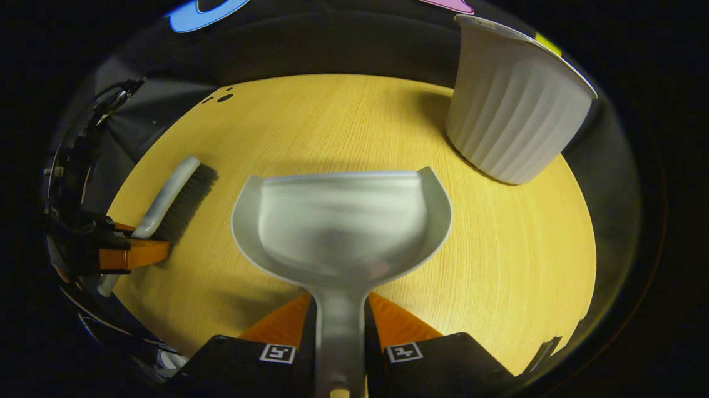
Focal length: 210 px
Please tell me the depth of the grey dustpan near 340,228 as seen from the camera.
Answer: Around 18.0 cm
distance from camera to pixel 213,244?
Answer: Around 18.3 cm
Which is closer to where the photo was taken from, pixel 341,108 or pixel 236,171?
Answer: Pixel 236,171
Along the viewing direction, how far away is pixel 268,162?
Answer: Around 25.1 cm
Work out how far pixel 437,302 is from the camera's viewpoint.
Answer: Around 15.1 cm
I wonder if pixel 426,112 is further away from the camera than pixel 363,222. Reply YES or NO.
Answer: YES
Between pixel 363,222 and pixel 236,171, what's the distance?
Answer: Around 19.6 cm
